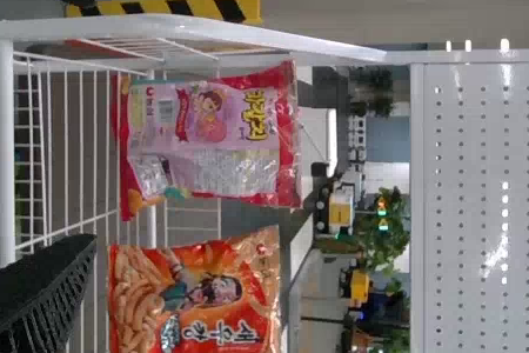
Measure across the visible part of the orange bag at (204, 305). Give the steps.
Physical span ≈ 19.7 cm
Edges: (110, 317), (278, 296)
Span in the image = sqrt((278 - 110)^2 + (317 - 296)^2) = 169 px
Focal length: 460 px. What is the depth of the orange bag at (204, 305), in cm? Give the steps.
Distance from the camera = focal length * physical span / span in the image = 460 * 19.7 / 169 = 53.6 cm
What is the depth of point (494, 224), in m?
0.534
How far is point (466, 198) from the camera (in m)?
0.539
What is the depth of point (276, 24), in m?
1.680
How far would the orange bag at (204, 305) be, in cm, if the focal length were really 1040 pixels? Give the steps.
Distance from the camera = focal length * physical span / span in the image = 1040 * 19.7 / 169 = 121.2 cm
